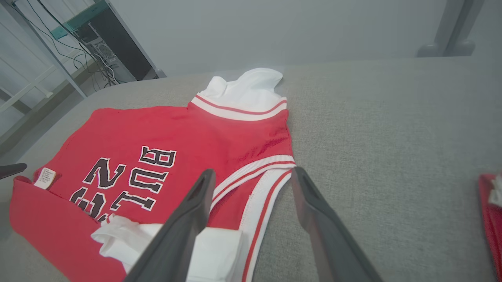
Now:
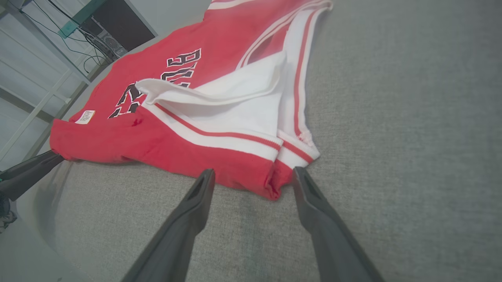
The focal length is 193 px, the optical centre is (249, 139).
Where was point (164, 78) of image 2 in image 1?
[133, 175]
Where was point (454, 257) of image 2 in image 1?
out of view
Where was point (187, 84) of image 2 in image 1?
[152, 202]
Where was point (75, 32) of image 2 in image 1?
[66, 36]
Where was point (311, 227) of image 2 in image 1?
on the gripper
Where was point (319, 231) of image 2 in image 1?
on the gripper
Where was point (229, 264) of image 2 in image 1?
out of view
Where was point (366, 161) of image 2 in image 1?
out of view
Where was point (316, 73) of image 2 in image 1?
[266, 259]
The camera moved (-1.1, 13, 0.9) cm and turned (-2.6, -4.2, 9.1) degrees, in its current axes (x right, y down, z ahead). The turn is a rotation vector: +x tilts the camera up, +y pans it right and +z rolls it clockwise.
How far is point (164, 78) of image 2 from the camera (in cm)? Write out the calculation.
In image 1: (133, 175)
Lens distortion: small
With the camera's turn undone = (133, 175) rotated by (2.6, 4.2, -9.1) degrees = (158, 181)
Shift in y = 181 - 78 = 103 px
Pixels from centre = 181 - 139 = 42 px
Depth = (focal length · move down - pixels from centre · move ahead) / shift = (193 · 13 - 42 · 0.9) / 103 = (2509 - 37.8) / 103 = 2471.2 / 103 = 24.0 cm
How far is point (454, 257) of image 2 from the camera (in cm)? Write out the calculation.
In image 1: out of view, so can't triangulate
Depth by eye ≈ 6.7 cm
